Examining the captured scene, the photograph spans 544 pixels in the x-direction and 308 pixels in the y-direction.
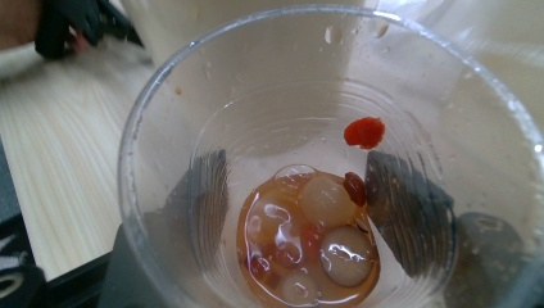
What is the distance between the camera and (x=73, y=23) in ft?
0.827

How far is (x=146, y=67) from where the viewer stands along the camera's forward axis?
28.8 centimetres

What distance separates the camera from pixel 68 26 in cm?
28.2
